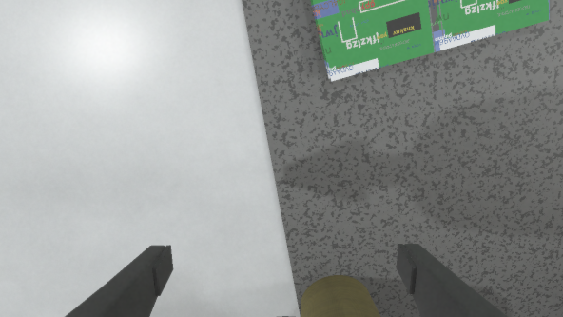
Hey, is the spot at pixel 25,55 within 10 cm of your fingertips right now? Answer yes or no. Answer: No
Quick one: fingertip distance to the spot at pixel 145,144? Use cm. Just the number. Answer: 12.3
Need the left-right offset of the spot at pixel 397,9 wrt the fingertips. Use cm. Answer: 5.7 to the right
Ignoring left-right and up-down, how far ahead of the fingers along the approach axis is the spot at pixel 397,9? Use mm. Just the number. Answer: 70
